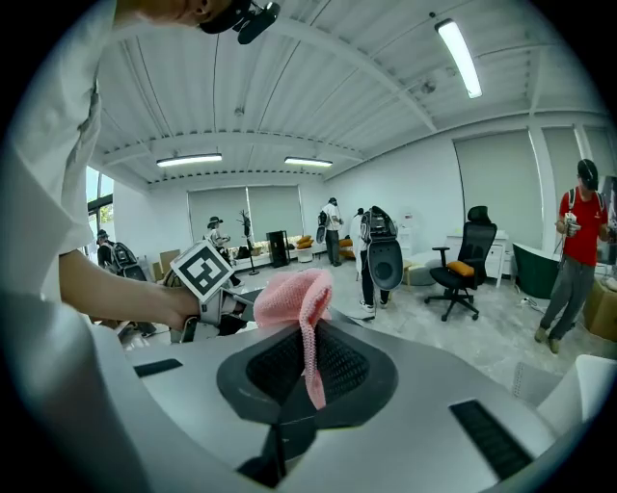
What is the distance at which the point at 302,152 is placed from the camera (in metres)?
3.05

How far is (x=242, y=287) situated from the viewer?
282.3cm

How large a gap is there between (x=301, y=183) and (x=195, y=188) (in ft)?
10.08

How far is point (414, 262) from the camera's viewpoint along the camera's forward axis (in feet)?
6.83

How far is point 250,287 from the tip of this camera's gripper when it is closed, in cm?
306.0

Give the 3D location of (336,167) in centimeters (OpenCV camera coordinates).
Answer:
(77.5, -245.4, 409.9)

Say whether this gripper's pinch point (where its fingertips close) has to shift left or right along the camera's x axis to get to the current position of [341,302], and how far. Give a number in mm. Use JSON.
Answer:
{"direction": "right", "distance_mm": 426}

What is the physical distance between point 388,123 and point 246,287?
13.902ft

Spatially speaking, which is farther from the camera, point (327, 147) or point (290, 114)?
point (327, 147)

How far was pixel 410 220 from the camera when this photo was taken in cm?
263.9

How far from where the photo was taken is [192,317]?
164 millimetres

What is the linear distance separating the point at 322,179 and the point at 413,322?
476.4 cm

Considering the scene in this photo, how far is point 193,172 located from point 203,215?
3.671 feet

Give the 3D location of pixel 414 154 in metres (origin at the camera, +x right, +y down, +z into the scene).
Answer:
(2.171, -1.964, 2.399)

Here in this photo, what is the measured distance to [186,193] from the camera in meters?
2.90

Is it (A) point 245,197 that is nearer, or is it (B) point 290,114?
(B) point 290,114

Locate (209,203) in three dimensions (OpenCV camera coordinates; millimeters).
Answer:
(-2712, -1154, 3326)

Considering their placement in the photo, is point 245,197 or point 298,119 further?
point 245,197

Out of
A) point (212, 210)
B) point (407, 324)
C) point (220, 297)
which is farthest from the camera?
point (212, 210)

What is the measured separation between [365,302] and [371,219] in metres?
0.99

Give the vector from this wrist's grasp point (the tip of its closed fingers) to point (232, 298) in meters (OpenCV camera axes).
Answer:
(-0.125, 0.034, 0.112)

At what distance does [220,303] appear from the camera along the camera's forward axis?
0.18 meters

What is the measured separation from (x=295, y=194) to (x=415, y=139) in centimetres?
351.9

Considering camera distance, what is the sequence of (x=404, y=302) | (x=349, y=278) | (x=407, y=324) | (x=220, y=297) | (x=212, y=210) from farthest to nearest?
(x=212, y=210) → (x=349, y=278) → (x=404, y=302) → (x=407, y=324) → (x=220, y=297)

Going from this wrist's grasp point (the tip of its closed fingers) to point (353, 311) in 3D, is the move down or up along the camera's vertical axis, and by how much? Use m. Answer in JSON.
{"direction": "down", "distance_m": 0.756}

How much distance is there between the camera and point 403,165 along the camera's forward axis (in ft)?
8.72

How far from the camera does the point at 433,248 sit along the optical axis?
1.49 metres
